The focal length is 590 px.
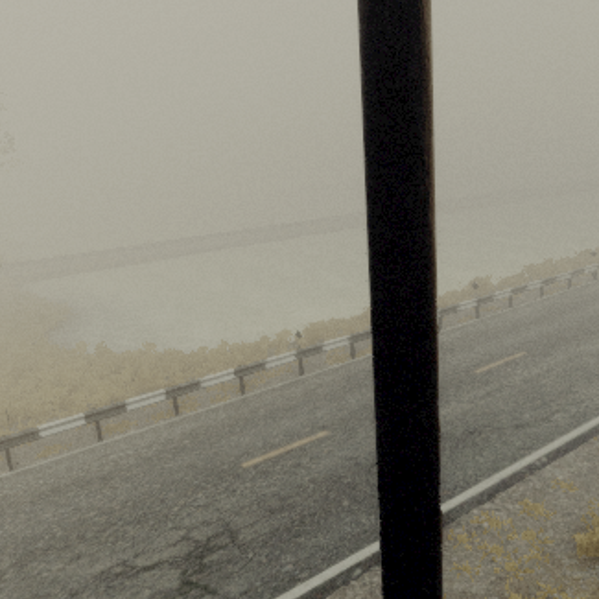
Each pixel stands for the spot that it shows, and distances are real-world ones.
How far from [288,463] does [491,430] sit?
14.9ft

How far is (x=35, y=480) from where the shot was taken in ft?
41.2

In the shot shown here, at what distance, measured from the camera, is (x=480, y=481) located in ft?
36.4

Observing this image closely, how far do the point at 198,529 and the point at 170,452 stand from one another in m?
3.22

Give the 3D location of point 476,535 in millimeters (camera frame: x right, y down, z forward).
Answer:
(2956, 3961, 9778)

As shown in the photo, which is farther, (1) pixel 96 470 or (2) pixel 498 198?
(2) pixel 498 198

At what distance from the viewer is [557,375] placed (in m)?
15.6

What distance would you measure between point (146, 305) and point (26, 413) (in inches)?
576

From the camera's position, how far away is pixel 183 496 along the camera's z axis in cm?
1126

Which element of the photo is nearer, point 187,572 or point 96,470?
point 187,572

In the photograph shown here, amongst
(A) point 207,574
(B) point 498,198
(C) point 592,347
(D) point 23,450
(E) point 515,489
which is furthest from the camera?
(B) point 498,198

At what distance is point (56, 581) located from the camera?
919 centimetres

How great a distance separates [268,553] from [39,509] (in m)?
4.81

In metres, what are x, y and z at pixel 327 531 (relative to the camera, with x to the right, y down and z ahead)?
(0.47, 3.95, 9.94)

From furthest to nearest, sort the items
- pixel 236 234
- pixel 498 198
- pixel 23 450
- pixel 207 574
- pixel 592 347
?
pixel 498 198 → pixel 236 234 → pixel 592 347 → pixel 23 450 → pixel 207 574

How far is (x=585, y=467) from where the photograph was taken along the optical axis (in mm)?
11585

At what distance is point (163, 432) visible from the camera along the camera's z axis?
14.4 metres

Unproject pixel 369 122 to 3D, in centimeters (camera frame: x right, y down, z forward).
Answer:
(24, -60, 202)

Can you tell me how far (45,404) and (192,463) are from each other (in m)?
7.19

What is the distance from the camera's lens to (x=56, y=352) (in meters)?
21.7

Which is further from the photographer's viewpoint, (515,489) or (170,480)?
(170,480)

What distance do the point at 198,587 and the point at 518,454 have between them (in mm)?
6848
